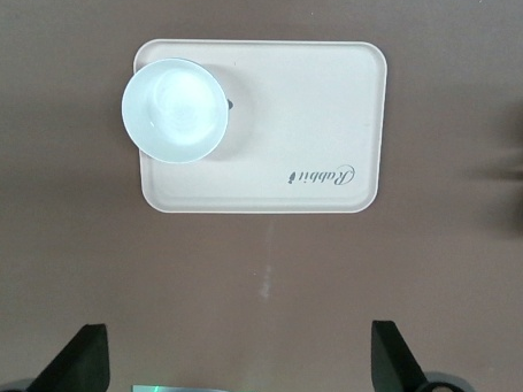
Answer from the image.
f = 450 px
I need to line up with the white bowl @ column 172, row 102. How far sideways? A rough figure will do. It comes to 11cm left.
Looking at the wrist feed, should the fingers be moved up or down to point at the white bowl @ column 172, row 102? Up, in the camera frame.
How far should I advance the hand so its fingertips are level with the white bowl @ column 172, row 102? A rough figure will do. Around 38cm to go.
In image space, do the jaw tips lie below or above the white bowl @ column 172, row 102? In the photo, the jaw tips are below the white bowl @ column 172, row 102.
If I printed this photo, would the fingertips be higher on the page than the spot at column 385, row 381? Yes.
